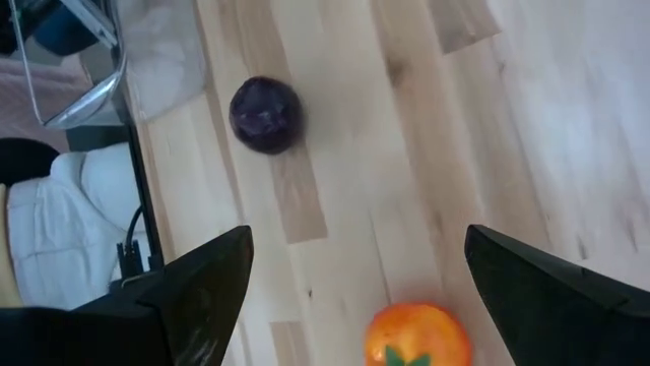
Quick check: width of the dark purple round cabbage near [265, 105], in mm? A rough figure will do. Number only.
62
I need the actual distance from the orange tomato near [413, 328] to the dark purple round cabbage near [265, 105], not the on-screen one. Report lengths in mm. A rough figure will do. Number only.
193
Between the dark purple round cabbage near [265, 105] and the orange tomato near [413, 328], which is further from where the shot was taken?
dark purple round cabbage
